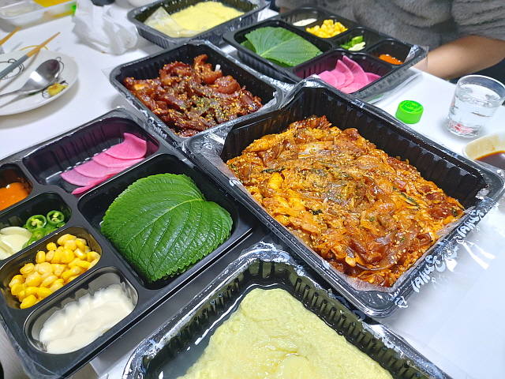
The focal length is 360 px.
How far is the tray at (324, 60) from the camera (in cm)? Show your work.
Edge pixels: (226, 33), (410, 76)
True size: about 29.2 cm
Size in the image = sqrt((410 - 226)^2 + (76 - 33)^2) = 189 px
Depth = focal length * true size / size in the image = 360 * 29.2 / 189 = 55.6 cm
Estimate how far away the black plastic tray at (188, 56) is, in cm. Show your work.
Edge pixels: (108, 76), (283, 95)
True size: about 23.6 cm
Size in the image = sqrt((283 - 108)^2 + (95 - 76)^2) = 176 px
Depth = focal length * true size / size in the image = 360 * 23.6 / 176 = 48.3 cm
